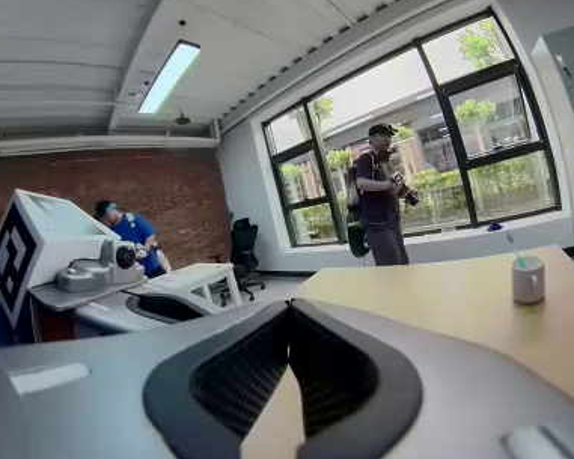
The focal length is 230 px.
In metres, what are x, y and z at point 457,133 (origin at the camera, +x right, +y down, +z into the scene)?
(1.743, -0.921, 1.831)

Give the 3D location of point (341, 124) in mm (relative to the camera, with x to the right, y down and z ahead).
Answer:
(723, -1384, 2737)

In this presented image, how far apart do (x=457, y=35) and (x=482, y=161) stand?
4.495 ft

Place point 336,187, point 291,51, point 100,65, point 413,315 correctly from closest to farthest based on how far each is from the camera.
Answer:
point 413,315 < point 100,65 < point 291,51 < point 336,187

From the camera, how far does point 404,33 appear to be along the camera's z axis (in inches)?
63.54

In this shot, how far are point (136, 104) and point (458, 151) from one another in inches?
152.82

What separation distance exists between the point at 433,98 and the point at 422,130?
0.369 metres

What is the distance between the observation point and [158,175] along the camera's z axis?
332.1 cm

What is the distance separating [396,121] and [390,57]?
2.471 ft

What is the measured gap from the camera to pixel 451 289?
596mm

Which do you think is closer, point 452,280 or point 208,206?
point 452,280

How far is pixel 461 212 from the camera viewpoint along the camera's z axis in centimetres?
209.0

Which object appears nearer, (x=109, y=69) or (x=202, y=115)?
(x=109, y=69)

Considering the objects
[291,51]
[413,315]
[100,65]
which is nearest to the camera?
[413,315]

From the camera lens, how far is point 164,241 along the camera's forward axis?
3398mm

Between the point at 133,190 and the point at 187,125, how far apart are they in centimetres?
144.0

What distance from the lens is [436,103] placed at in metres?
1.902

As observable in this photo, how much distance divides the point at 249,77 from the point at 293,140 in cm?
115.7

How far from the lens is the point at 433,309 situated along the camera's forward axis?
1.808 feet

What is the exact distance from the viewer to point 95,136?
2.308m

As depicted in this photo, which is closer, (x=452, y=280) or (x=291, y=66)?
(x=452, y=280)

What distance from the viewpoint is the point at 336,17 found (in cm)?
165.0

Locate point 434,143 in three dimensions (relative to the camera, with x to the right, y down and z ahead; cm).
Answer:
(161.7, -88.7, 207.6)
